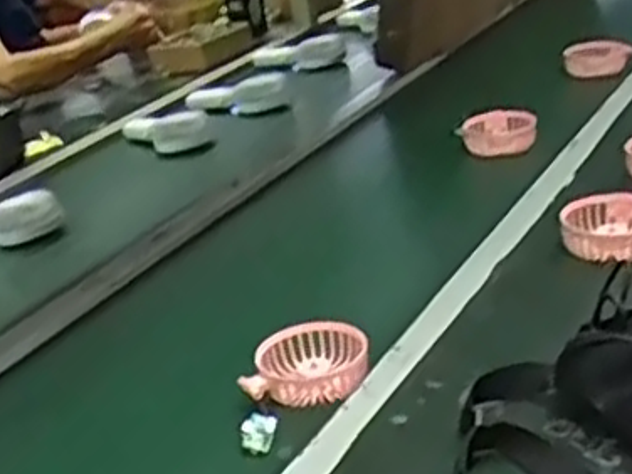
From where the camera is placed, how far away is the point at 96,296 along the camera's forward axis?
3.372 ft

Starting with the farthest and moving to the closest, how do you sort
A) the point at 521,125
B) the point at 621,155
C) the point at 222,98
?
the point at 222,98 → the point at 521,125 → the point at 621,155

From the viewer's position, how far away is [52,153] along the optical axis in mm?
1522

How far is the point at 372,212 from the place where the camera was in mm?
1437

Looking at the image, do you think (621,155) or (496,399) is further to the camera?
(621,155)

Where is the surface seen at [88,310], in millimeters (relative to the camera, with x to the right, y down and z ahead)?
(-226, 73, 1018)

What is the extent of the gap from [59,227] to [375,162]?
1.557ft

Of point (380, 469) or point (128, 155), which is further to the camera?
point (128, 155)

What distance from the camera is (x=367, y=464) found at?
0.663 meters

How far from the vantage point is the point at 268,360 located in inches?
32.05

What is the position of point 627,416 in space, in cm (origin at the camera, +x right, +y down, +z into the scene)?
(19.2, 11.0, 63.1)

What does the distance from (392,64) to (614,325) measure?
1.079 m

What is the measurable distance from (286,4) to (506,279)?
50.62 inches

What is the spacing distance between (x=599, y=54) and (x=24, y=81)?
934 millimetres

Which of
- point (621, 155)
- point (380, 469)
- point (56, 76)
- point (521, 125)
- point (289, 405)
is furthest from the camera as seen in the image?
point (56, 76)

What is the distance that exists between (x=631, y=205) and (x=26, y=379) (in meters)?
0.575

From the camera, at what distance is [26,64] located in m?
1.756

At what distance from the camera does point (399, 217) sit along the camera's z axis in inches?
58.98

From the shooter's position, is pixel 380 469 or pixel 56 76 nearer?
pixel 380 469

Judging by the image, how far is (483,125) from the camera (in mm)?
1302

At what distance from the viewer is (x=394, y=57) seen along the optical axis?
1.673m

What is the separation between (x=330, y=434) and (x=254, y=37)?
51.03 inches

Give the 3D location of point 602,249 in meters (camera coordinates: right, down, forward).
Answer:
(0.248, 0.011, 0.893)
